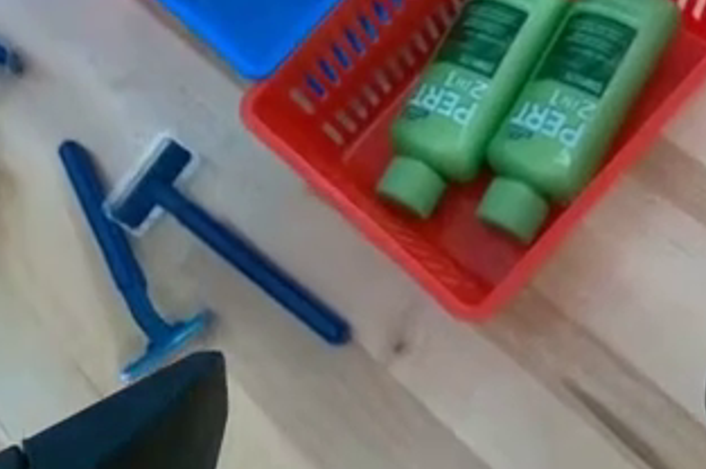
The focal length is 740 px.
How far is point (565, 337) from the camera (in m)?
0.260
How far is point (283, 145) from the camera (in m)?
0.239
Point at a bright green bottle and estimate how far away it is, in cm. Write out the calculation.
Position in the image: (623, 21)
Edges: (531, 83), (615, 133)
Span in the image = √((615 - 531)² + (133 - 83)²) = 98 px
Real span ≈ 3.3 cm
Depth = focal length × real span / span in the image = 740 × 3.3 / 98 = 24.9 cm
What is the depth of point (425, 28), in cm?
28.1
